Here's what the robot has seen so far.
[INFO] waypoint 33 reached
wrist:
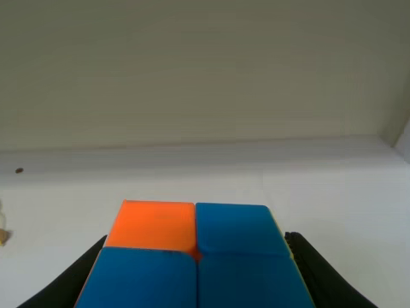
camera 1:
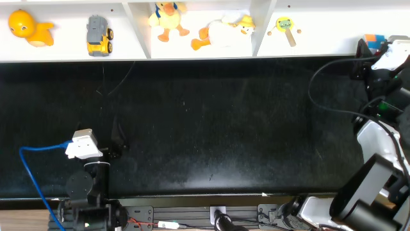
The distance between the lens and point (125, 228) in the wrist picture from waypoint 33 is 8 centimetres.
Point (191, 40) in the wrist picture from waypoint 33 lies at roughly 28 centimetres from the camera.
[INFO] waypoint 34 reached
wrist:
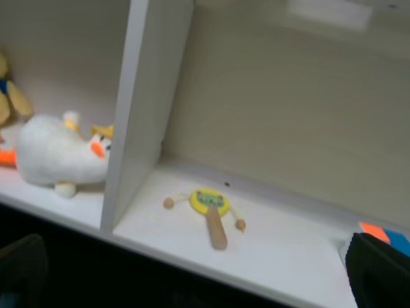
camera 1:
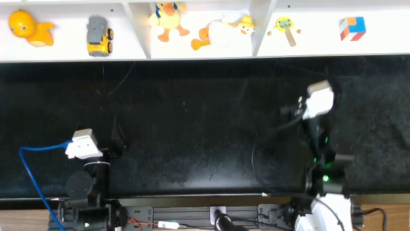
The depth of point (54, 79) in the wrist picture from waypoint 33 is 27 centimetres.
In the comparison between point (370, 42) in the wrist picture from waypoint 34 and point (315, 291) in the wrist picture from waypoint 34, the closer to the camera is point (315, 291) in the wrist picture from waypoint 34.
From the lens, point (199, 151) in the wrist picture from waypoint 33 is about 34 centimetres away.
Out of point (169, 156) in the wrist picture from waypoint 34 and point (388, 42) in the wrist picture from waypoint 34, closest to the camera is point (388, 42) in the wrist picture from waypoint 34.
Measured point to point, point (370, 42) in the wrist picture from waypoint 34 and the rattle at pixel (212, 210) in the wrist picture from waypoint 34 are 29 centimetres apart.
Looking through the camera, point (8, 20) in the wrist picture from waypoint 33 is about 24 centimetres away.
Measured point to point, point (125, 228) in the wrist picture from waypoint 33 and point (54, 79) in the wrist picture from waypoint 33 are 25 centimetres apart.
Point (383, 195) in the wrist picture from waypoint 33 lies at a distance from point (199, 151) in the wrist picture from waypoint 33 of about 19 centimetres.
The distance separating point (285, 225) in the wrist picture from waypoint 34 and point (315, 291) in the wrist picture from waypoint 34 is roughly 10 centimetres.
